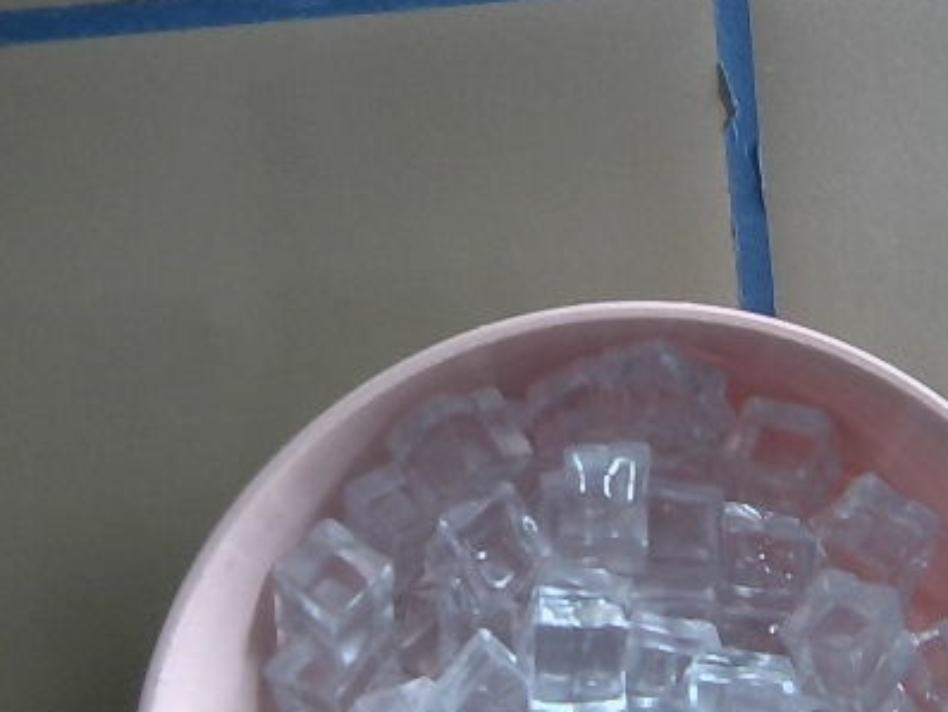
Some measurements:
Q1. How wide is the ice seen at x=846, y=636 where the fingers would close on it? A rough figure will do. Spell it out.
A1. Three centimetres

